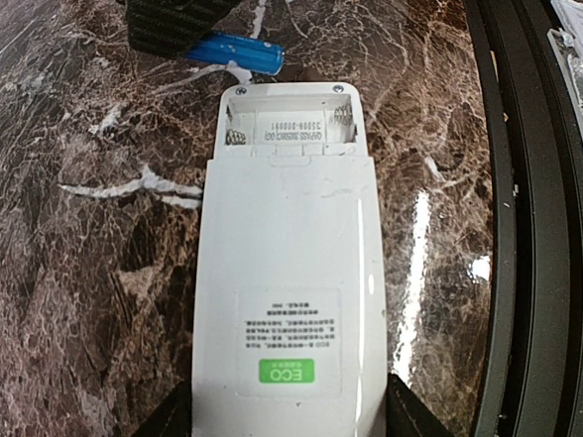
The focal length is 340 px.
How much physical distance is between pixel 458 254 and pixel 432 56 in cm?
9.6

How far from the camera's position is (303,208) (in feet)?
0.329

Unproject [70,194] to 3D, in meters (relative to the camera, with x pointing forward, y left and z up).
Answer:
(0.126, 0.096, 0.010)

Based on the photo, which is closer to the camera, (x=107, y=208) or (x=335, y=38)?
(x=107, y=208)

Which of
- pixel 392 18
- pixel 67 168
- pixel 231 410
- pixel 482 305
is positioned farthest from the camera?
pixel 392 18

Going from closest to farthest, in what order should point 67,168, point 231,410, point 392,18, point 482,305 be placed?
point 231,410, point 482,305, point 67,168, point 392,18

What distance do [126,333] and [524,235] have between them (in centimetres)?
15.3

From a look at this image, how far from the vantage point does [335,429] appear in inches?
3.08

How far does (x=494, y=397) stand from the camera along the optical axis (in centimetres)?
9.2

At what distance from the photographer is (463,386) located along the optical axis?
95mm

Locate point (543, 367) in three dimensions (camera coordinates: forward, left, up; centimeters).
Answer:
(9.3, -9.4, -5.5)

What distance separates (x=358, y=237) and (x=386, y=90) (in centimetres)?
7.5

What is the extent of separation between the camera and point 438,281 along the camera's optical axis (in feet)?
0.353

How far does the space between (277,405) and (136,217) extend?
0.278 ft

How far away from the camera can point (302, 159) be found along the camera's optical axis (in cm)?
10.6

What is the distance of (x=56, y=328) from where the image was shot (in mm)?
106

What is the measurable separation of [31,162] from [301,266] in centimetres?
14.5

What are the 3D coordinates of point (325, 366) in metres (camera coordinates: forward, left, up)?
(0.084, -0.009, -0.039)

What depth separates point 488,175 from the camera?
0.120 metres

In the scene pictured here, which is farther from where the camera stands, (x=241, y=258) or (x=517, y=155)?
(x=517, y=155)

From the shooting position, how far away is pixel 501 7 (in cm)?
15.7

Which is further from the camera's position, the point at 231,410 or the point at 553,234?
the point at 553,234

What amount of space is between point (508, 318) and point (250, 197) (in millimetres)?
99
